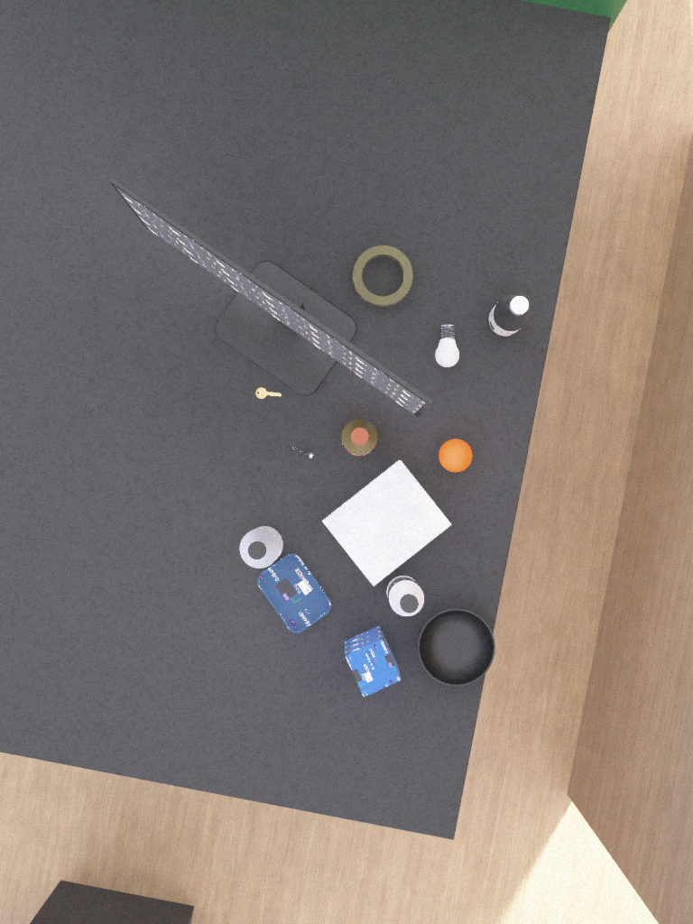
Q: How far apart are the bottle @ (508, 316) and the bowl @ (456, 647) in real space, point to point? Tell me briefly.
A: Roughly 0.61 meters in a straight line.
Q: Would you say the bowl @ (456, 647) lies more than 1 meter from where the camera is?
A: yes
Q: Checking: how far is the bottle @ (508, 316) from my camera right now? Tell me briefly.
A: 2.21 meters from the camera.
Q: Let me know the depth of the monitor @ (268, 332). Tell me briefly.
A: Maybe 2.38 meters.
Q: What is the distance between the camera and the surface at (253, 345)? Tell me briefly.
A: Looks like 2.38 meters.
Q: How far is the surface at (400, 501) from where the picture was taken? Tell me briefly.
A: I'd say 2.29 meters.
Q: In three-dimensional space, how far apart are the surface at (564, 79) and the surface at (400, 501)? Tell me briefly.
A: Roughly 0.83 meters in a straight line.
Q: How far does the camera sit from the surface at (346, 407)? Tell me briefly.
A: Looks like 2.38 meters.
